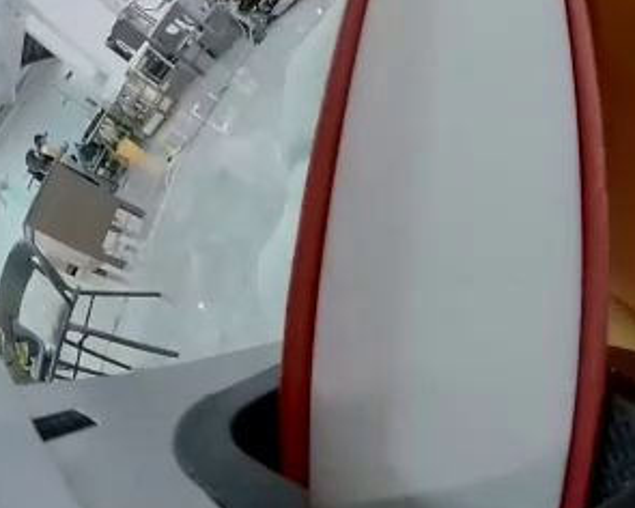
Prompt: Is the spot at pixel <267, 80> more in the foreground than the book seen at <459, 134>?
A) Yes
B) No
Response: B

Prompt: Depth ordering question: the spot at pixel <511, 177> in front of the spot at pixel <222, 74> relative to the camera?
A) No
B) Yes
Response: B

Prompt: Roughly how far is the book seen at <459, 134> from the spot at pixel <267, 24> in the actual scene?
A) 319 cm
B) 175 cm
Response: A

Prompt: Which is closer to the camera if you compare the spot at pixel <498, 194> and the spot at pixel <248, 9>?
A) the spot at pixel <498, 194>
B) the spot at pixel <248, 9>
Response: A

Prompt: Checking: how far is the spot at pixel <267, 24> from my camera right now?
A) 358 cm
B) 506 cm
C) 253 cm
Response: C

Prompt: What depth would a depth sensor at the camera report for the spot at pixel <562, 113>?
A) 2 cm
B) 3 cm
C) 5 cm
Response: C

Prompt: The spot at pixel <248, 9> from the spot at pixel <498, 194>, distance?
A) 865 cm
B) 208 cm
C) 334 cm
D) 538 cm
Response: C

